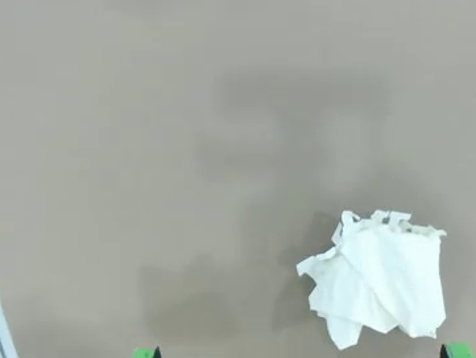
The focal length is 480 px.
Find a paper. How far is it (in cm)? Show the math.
Position in the image: (379, 283)
Opposite edges: (316, 281), (438, 277)
Size in pixels = sqrt((438 - 316)^2 + (281 - 277)^2) = 122 px
Real size: about 5.6 cm
Depth = focal length * real size / size in pixels = 480 * 5.6 / 122 = 22.0 cm
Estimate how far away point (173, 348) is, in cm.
23.0
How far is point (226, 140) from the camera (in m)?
0.222
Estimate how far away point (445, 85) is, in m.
0.221
